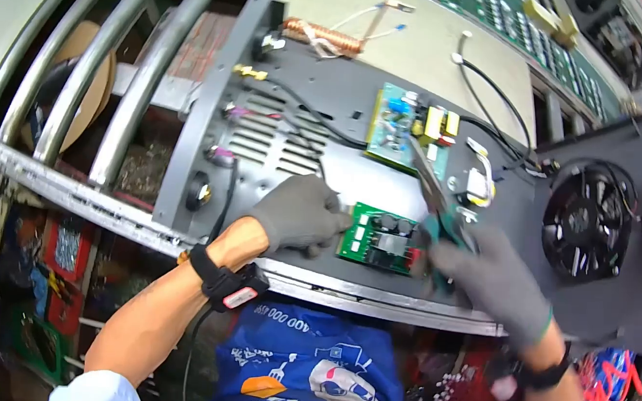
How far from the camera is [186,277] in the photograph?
0.26 metres

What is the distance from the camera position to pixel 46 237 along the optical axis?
1.800ft

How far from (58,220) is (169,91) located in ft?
1.57

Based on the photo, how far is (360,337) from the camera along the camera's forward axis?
474mm

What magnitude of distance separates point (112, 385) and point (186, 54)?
0.93 metres

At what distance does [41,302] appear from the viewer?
0.53 meters

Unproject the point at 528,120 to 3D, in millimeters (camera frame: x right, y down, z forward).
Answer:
(456, -170, 520)

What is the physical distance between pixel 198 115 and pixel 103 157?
0.696ft

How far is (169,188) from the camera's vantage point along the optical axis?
28.8 centimetres

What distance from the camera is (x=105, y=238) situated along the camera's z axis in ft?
2.28

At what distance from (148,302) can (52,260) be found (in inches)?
25.75

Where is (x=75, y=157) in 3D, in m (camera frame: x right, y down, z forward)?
(-1.270, -0.215, 1.148)

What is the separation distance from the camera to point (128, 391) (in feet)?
0.70

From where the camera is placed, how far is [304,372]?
15.99 inches

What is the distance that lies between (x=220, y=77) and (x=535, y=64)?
77.6cm

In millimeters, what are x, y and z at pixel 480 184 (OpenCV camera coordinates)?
(238, -22, 397)

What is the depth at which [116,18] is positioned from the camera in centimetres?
39.5
